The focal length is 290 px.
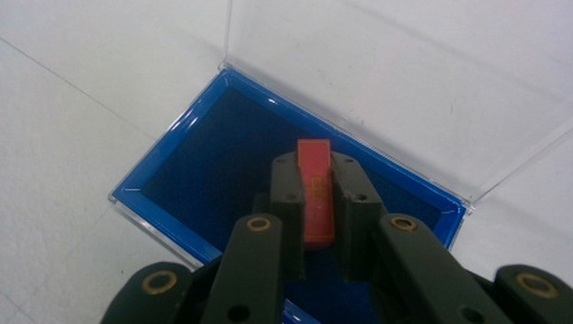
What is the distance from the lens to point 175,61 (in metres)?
0.172

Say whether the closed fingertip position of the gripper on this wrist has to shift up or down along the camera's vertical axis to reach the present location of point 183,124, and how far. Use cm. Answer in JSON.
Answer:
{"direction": "up", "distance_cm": 2.4}

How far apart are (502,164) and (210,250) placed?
15.2 cm

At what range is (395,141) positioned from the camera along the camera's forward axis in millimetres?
156

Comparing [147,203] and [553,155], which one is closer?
[147,203]

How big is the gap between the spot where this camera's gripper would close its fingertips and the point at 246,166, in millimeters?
34

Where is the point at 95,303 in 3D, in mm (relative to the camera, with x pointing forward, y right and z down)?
(126, -82, 61)

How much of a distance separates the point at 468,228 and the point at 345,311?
0.244 ft

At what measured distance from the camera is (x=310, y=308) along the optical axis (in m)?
0.113

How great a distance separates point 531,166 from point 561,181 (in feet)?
0.050

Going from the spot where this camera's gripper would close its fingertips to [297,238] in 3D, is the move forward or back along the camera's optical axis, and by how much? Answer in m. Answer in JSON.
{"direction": "back", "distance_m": 0.034}

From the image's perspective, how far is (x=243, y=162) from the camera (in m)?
0.134

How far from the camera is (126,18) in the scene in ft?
0.600

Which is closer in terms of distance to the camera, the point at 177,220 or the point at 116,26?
the point at 177,220

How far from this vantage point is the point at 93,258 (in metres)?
0.133

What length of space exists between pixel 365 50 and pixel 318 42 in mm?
29

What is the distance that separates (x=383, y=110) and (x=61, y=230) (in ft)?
0.566

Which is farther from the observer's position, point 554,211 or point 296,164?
point 554,211

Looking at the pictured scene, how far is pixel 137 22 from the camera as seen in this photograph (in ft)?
0.597

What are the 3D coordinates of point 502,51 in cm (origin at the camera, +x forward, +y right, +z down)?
(17.9, 13.3, -6.7)

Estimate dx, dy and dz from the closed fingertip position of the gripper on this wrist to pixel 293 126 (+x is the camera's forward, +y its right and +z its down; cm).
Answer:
(2.9, -0.5, -2.4)

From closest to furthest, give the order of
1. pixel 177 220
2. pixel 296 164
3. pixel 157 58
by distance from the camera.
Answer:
1. pixel 296 164
2. pixel 177 220
3. pixel 157 58

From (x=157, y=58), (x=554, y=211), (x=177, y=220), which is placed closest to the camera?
(x=177, y=220)

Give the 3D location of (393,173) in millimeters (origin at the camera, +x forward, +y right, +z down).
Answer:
(131, 48, 5)

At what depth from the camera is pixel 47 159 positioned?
14.9cm

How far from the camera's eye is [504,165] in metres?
0.152

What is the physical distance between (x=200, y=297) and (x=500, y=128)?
6.85 inches
